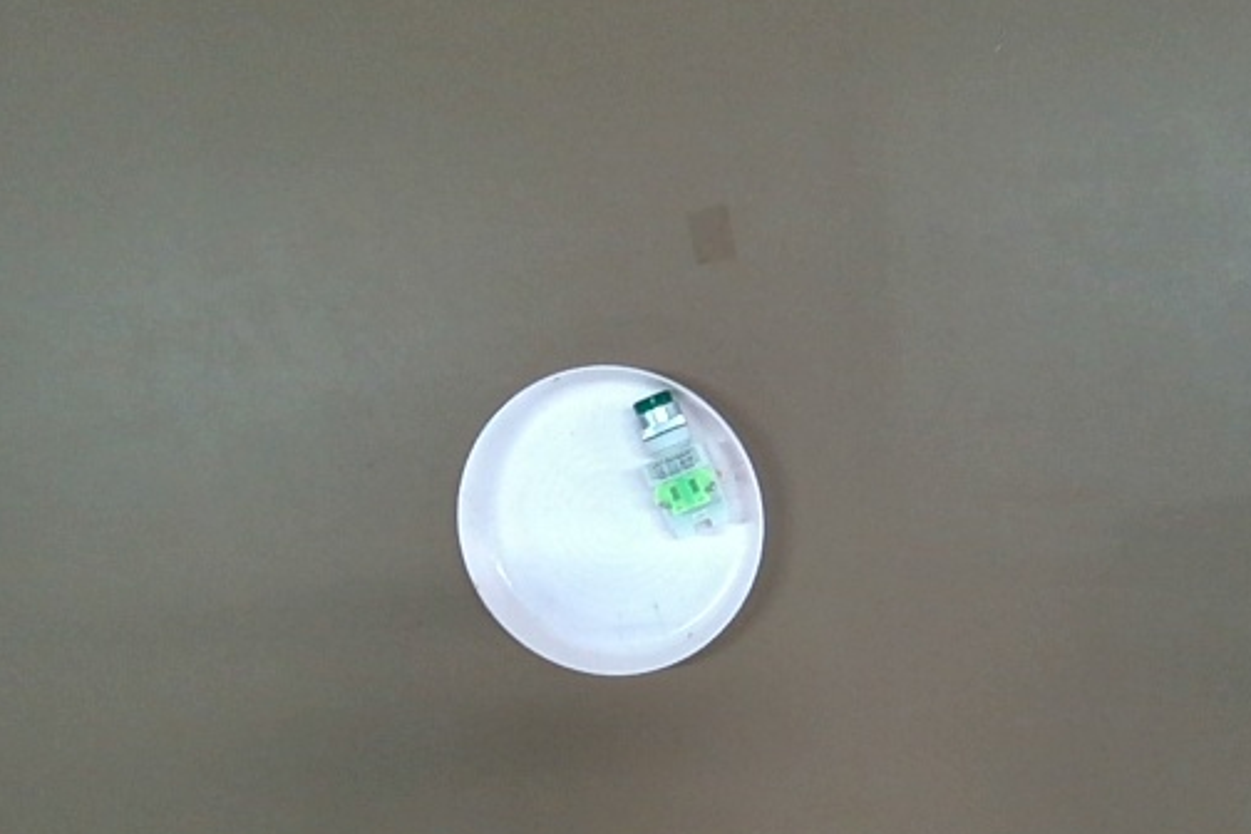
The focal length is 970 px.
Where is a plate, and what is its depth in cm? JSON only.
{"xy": [569, 564], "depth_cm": 59.1}
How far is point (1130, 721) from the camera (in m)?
0.569
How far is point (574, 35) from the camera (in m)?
0.542
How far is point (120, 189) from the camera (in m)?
0.590
